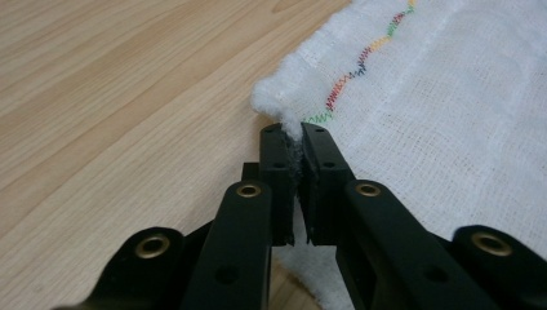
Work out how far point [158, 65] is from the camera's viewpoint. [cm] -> 14 centimeters
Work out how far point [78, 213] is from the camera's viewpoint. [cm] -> 11 centimeters
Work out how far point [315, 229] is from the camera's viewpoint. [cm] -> 8 centimeters
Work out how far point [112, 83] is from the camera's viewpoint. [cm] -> 13 centimeters
